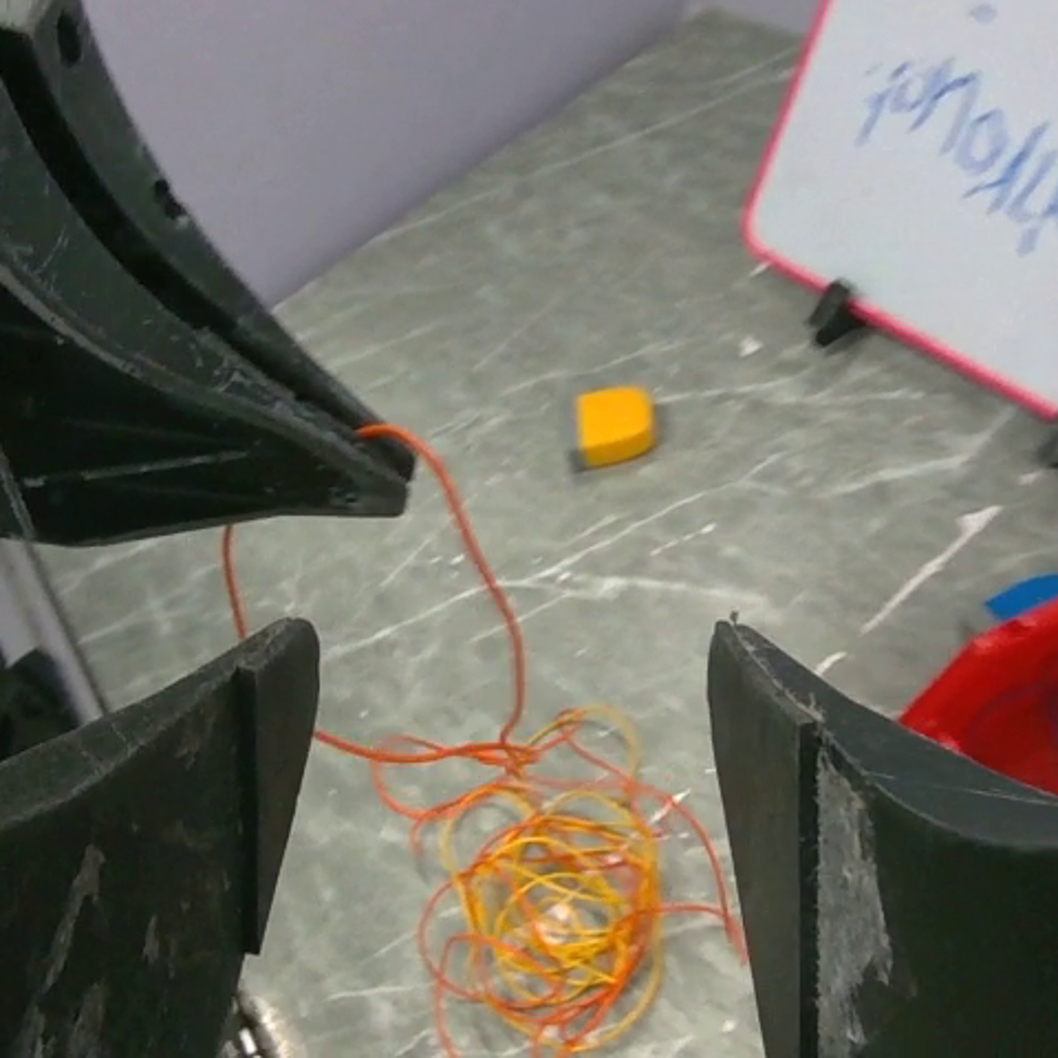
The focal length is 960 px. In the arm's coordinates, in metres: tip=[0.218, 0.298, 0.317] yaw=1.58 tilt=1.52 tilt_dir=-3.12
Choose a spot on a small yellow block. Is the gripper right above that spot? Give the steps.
Small yellow block: at (611, 408)
Spot straight below the gripper: (726, 1017)
Offset right in the image ≈ -0.029 m
Offset up in the image ≈ 0.319 m
Image right, in the arm's axes = (cos(yaw), sin(yaw)) = (cos(1.58), sin(1.58)) = (-0.009, 1.000)
Image up, in the arm's axes = (-sin(yaw), cos(yaw)) = (-1.000, -0.009)
Move = offset right × image right + offset up × image up = -0.029 × (-0.009, 1.000) + 0.319 × (-1.000, -0.009) = (-0.319, -0.032) m
Goal = tip + move = (0.218, 0.298) + (-0.319, -0.032) = (-0.101, 0.266) m
Length of the move = √((-0.319)² + (-0.032)²) = 0.321 m
Lined up (within 0.02 m)? 0.321 ≥ 0.02, so no
